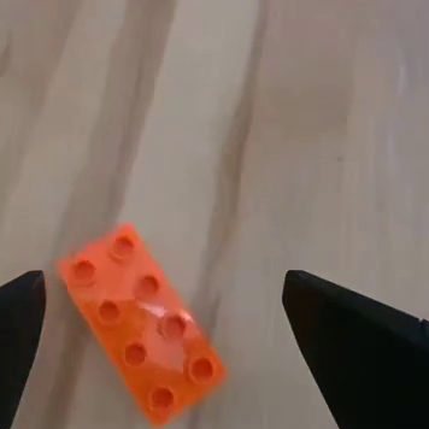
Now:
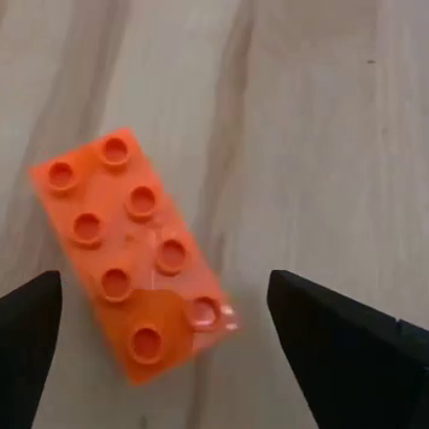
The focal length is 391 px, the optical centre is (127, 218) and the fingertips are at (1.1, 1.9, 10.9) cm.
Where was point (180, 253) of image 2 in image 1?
[180, 326]
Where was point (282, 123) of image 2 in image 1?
[269, 208]
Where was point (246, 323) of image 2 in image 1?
[234, 374]
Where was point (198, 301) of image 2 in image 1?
[196, 362]
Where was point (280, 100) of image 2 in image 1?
[268, 188]
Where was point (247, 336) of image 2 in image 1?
[235, 385]
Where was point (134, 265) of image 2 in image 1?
[144, 338]
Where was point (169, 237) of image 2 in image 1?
[170, 315]
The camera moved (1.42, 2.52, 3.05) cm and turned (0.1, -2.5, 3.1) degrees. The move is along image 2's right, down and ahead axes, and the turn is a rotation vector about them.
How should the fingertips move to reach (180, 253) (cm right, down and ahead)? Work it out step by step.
Same point in image 1: (180, 326)
Lens distortion: small
With the camera's turn undone = (180, 326) rotated by (-0.1, 2.5, -3.1) degrees = (203, 324)
Parallax in y = 324 − 253 = 71 px
Pixels from centre = 324 − 218 = 106 px
Depth = (focal length × move down − pixels from centre × move ahead) ÷ parallax = (391 × 2.52 − 106 × 3.05) ÷ 71 = (985.32 − 323.3) ÷ 71 = 662.02 ÷ 71 = 9.3 cm
Right of the camera = (x − centre x) × depth ÷ focal length = (180 − 127) × 9.3 ÷ 391 = 1.3 cm
Down from the camera = (y − centre y) × depth ÷ focal length = (253 − 218) × 9.3 ÷ 391 = 0.8 cm
Offset = (right, down, depth) − fingertips = (1.3, 0.8, 9.3) − (1.1, 1.9, 10.9) = (0.2, -1.1, -1.6) cm
Would closing now pinch that exact spot? maybe
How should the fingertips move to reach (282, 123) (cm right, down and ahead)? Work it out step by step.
Same point in image 1: (269, 208)
Lens distortion: small
With the camera's turn undone = (269, 208) rotated by (-0.1, 2.5, -3.1) degrees = (288, 200)
Parallax in y = 200 − 123 = 77 px
Pixels from centre = 200 − 218 = -18 px
Depth = (focal length × move down − pixels from centre × move ahead) ÷ parallax = (391 × 2.52 − (-18) × 3.05) ÷ 77 = (985.32 − (-54.9)) ÷ 77 = 1040.22 ÷ 77 = 13.5 cm
Right of the camera = (x − centre x) × depth ÷ focal length = (282 − 127) × 13.5 ÷ 391 = 5.4 cm
Down from the camera = (y − centre y) × depth ÷ focal length = (123 − 218) × 13.5 ÷ 391 = -3.3 cm
Offset = (right, down, depth) − fingertips = (5.4, -3.3, 13.5) − (1.1, 1.9, 10.9) = (4.3, -5.2, 2.6) cm
Would closing now pinch that exact spot? no
